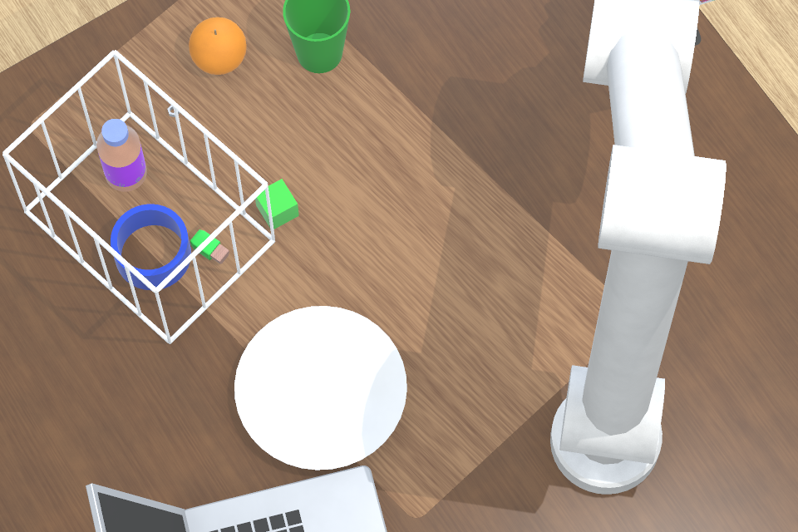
<question>At what distance from the camera does the plug located at (212, 248) appear?</question>
<answer>It's roughly 9.5 feet from the lens.</answer>
<question>So is the cup located at (317, 32) further from the camera than 6 feet, would you say?</question>
<answer>yes</answer>
<question>I want to know how far the surface at (701, 128) is from the cup located at (317, 32).</question>
<answer>Straight line: 1.6 feet.</answer>
<question>If I drew a straight line from the plate located at (320, 387) to the plug located at (212, 248), how long would it be?</question>
<answer>They're about 0.7 feet apart.</answer>
<question>Distance of the surface at (578, 48) relative to the surface at (492, 48)?</question>
<answer>About 0.4 feet, straight-line.</answer>
